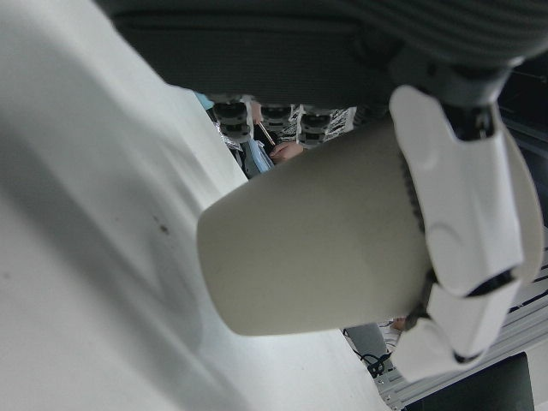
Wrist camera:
Where along the depth axis is the point at (468, 213), counting from the camera, in cm? -> 7.5 cm
Is the point at (502, 328) nearer to the point the photo was taken from than the point at (78, 215)? Return a boolean. -> False
How much extra distance from the camera does the point at (336, 205) have compared with the point at (487, 173), in cm? -> 3.5 cm
Estimate how far from the lens the point at (383, 298) is. (Unit: cm) -> 10.9 cm
What's the depth of the point at (419, 23) in this frame, in cm? -> 6.0 cm
